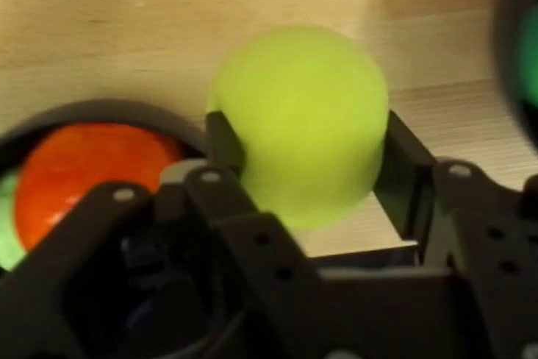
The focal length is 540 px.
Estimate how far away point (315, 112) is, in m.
0.142
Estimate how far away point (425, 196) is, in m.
0.131
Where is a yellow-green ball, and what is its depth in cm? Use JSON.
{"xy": [300, 84], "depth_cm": 14.3}
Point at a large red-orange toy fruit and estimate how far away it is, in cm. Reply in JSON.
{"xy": [94, 152], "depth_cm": 26.2}
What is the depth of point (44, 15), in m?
0.283
